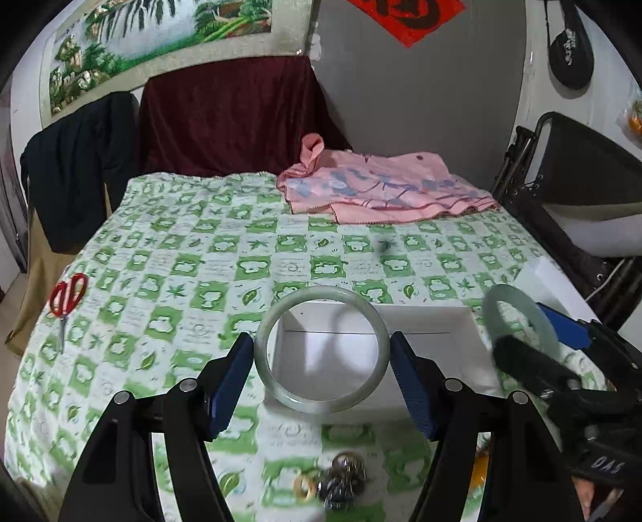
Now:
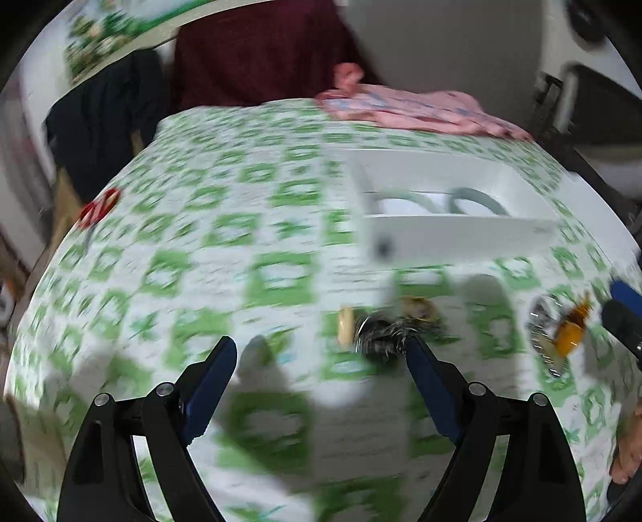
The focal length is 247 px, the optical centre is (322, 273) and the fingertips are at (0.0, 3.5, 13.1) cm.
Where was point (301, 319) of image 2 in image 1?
[248, 464]
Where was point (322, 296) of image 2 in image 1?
[264, 447]
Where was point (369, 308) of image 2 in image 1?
[305, 458]
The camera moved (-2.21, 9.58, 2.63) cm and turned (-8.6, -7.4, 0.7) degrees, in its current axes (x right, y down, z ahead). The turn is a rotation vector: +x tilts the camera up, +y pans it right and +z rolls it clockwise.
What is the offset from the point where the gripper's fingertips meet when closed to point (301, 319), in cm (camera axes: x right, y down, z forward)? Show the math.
In image 1: (248, 464)
Lens distortion: too large to triangulate
Estimated depth ≈ 13.8 cm
Right of the camera = (x - centre x) * depth / focal length = (301 - 322) * 13.8 / 247 = -1.2 cm
Down from the camera = (y - centre y) * depth / focal length = (319 - 273) * 13.8 / 247 = 2.6 cm
Offset = (right, down, depth) - fingertips = (-1.2, 2.6, 13.8) - (0.0, 3.5, 13.1) = (-1.2, -0.9, 0.7) cm
Would closing now pinch that exact spot? maybe
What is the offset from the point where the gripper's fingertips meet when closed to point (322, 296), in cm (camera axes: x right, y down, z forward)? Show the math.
In image 1: (264, 447)
Lens distortion: too large to triangulate
Estimated depth ≈ 14.8 cm
Right of the camera = (x - centre x) * depth / focal length = (322 - 322) * 14.8 / 247 = 0.0 cm
Down from the camera = (y - centre y) * depth / focal length = (296 - 273) * 14.8 / 247 = 1.4 cm
Offset = (right, down, depth) - fingertips = (0.0, 1.4, 14.8) - (0.0, 3.5, 13.1) = (0.0, -2.1, 1.7) cm
Would closing now pinch that exact spot? no
